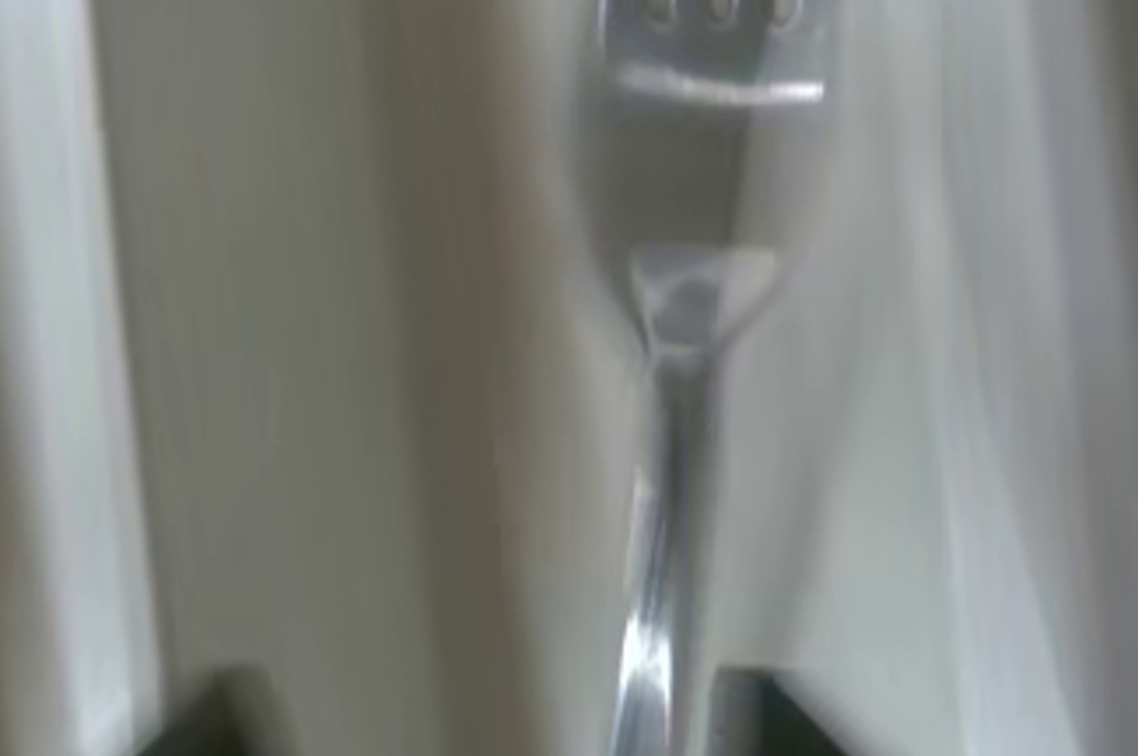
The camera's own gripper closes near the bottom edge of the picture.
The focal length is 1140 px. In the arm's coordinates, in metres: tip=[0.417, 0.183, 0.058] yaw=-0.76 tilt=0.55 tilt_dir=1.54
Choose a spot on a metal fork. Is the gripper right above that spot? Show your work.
Metal fork: at (709, 120)
Spot straight below the gripper: (664, 549)
Gap right in the image ≈ 0.005 m
Gap up in the image ≈ 0.059 m
Image right, in the arm's axes = (cos(yaw), sin(yaw)) = (cos(-0.76), sin(-0.76)) = (0.725, -0.689)
Image up, in the arm's axes = (-sin(yaw), cos(yaw)) = (0.689, 0.725)
Move = gap right × image right + gap up × image up = 0.005 × (0.725, -0.689) + 0.059 × (0.689, 0.725) = (0.044, 0.039) m
Target = tip + move = (0.417, 0.183) + (0.044, 0.039) = (0.461, 0.222) m
Distance to move = √(0.044² + 0.039²) = 0.059 m
Lined up (within 0.02 m)? 0.059 ≥ 0.02, so no
